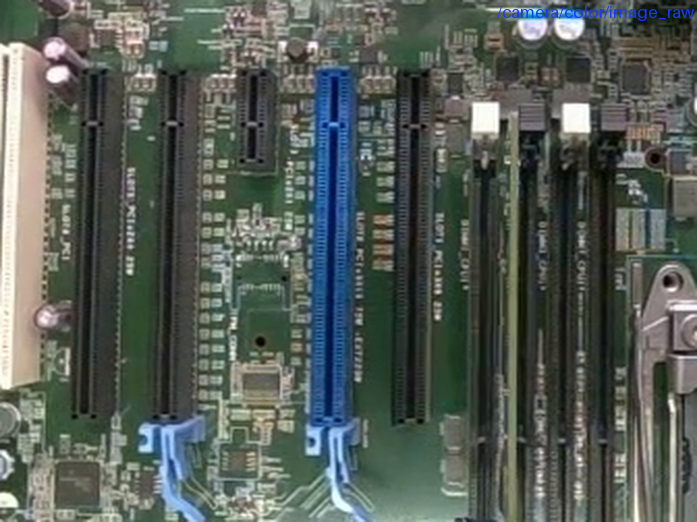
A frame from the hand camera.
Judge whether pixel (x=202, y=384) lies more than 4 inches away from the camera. Yep.
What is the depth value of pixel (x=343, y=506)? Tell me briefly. The distance between the lens and pixel (x=343, y=506) is 7.8 inches.
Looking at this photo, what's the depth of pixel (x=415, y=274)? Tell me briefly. The estimated depth of pixel (x=415, y=274) from the camera is 8.3 inches.
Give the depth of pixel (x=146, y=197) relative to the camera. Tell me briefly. Pixel (x=146, y=197) appears at a camera distance of 8.8 inches.
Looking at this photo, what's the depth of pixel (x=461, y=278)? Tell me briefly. Along the camera's viewing axis, pixel (x=461, y=278) is 8.4 inches out.
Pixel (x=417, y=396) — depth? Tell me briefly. Pixel (x=417, y=396) is at a depth of 8.3 inches.
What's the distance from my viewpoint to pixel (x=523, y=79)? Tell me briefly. In camera coordinates, pixel (x=523, y=79) has a depth of 8.3 inches.
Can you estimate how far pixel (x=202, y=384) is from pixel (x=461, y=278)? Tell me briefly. In the real scene, pixel (x=461, y=278) and pixel (x=202, y=384) are separated by 2.9 inches, point to point.
